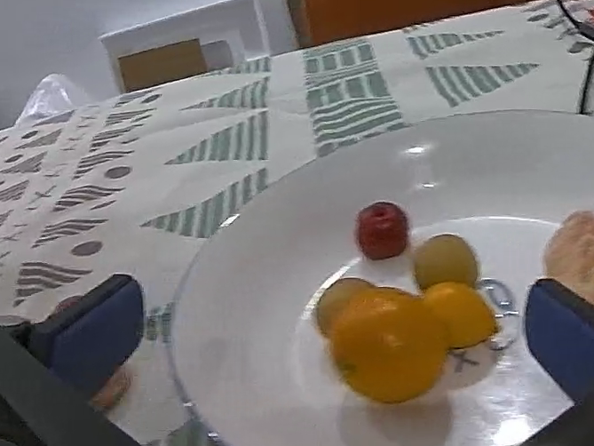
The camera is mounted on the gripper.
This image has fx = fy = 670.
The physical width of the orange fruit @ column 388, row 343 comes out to 0.038 m.
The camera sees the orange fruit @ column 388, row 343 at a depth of 0.195 m.
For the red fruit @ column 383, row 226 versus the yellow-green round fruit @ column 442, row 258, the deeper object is the red fruit.
